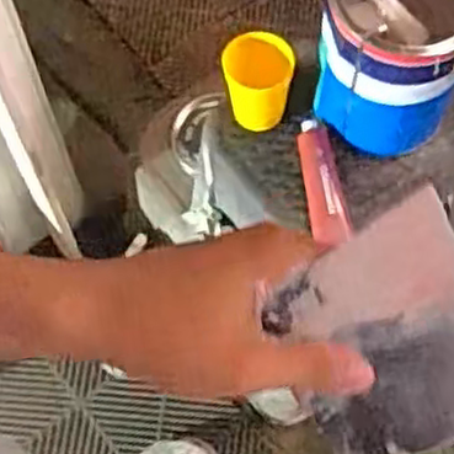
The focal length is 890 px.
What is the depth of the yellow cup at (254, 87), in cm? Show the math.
Edges: (258, 31), (258, 132)
Actual span: about 11.9 cm
Apparent span = 132 - 31 = 101 px
Depth = focal length * actual span / apparent span = 890 * 11.9 / 101 = 104.9 cm
